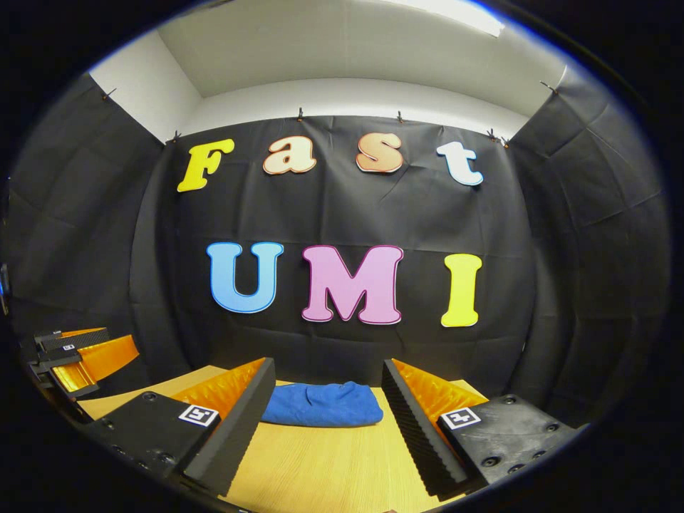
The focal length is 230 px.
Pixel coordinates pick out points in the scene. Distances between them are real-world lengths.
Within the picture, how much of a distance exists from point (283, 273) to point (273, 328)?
0.241 meters

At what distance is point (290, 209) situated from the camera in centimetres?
83.7

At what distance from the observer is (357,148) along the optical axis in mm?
886

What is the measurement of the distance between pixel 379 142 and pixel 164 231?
107.1 cm

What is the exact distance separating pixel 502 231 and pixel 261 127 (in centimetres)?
123.0

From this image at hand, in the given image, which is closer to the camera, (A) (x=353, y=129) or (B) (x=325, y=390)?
(B) (x=325, y=390)

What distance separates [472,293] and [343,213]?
1.946 ft

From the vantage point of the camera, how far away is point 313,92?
1.071 metres

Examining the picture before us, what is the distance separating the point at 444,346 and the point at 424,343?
89 mm

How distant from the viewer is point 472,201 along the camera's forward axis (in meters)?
0.821

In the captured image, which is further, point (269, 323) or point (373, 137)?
point (373, 137)

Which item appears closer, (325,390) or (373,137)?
(325,390)

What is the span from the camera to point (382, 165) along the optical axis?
0.865 m

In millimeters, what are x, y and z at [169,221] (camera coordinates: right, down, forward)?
(-779, -186, 801)

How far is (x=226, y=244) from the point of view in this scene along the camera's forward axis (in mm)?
809

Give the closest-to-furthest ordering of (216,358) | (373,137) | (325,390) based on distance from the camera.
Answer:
(325,390) → (216,358) → (373,137)

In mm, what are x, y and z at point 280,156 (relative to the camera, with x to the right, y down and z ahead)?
(-264, -500, 882)

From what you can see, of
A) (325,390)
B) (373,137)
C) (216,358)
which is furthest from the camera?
(373,137)

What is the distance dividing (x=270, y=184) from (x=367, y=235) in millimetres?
461

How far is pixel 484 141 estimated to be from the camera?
90.9 centimetres

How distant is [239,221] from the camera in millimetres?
828

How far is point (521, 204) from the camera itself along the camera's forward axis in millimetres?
819

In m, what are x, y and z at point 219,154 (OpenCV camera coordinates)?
(-0.560, -0.541, 0.842)
